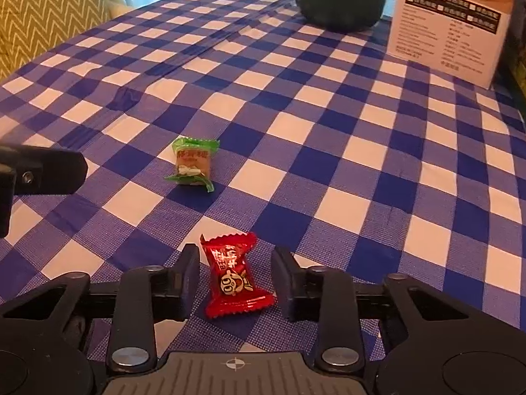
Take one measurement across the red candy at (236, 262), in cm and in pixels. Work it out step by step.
Actual size ≈ 3.7 cm
Edges: (235, 234), (240, 312)
Size in the image = √((240 - 235)² + (312 - 234)²) = 78 px
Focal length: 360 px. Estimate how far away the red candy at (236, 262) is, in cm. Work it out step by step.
Distance from the camera = focal length · actual size / size in the image = 360 · 3.7 / 78 = 17.1 cm
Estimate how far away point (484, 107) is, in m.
0.30
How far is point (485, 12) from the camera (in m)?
0.29
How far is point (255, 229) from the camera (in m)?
0.20
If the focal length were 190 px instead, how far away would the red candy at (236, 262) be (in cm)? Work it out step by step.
Distance from the camera = focal length · actual size / size in the image = 190 · 3.7 / 78 = 9.0 cm
